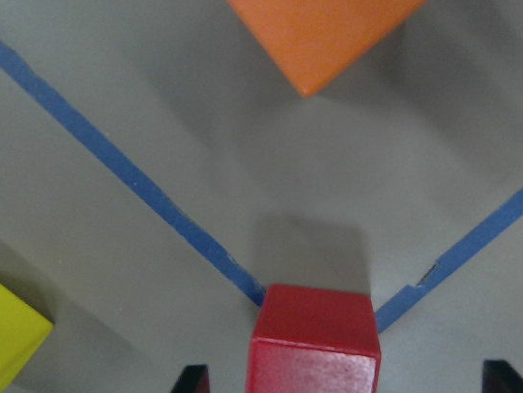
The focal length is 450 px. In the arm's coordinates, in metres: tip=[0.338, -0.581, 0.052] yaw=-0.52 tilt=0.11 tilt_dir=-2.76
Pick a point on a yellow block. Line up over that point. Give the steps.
Yellow block: pixel (24, 330)
Where the gripper would land: (342, 365)
Error right in the picture ~ -0.147 m
Error up in the picture ~ -0.005 m (measured in the arm's xy plane; from this camera angle, the point appears above the landing spot)
Picture right, in the arm's axes = (cos(yaw), sin(yaw)) = (cos(-0.52), sin(-0.52)) = (0.868, -0.497)
Picture up, in the arm's axes = (-sin(yaw), cos(yaw)) = (0.497, 0.868)
Move = error right * picture right + error up * picture up = -0.147 * (0.868, -0.497) + (-0.005) * (0.497, 0.868) = (-0.130, 0.069) m
Goal = tip + move = (0.338, -0.581) + (-0.130, 0.069) = (0.208, -0.512) m
Length of the move = sqrt((-0.130)**2 + 0.069**2) = 0.147 m
Lined up already (within 0.02 m)? 0.147 >= 0.02, so no
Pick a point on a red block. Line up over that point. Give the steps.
Red block: pixel (314, 349)
Where the gripper would land: (342, 365)
Error right in the picture ~ -0.010 m
Error up in the picture ~ 0.006 m
Picture right, in the arm's axes = (cos(yaw), sin(yaw)) = (cos(-0.52), sin(-0.52)) = (0.868, -0.497)
Picture up, in the arm's axes = (-sin(yaw), cos(yaw)) = (0.497, 0.868)
Move = error right * picture right + error up * picture up = -0.010 * (0.868, -0.497) + 0.006 * (0.497, 0.868) = (-0.006, 0.010) m
Goal = tip + move = (0.338, -0.581) + (-0.006, 0.010) = (0.332, -0.571) m
Length of the move = sqrt((-0.006)**2 + 0.010**2) = 0.012 m
Lined up already (within 0.02 m)? 0.012 < 0.02, so yes
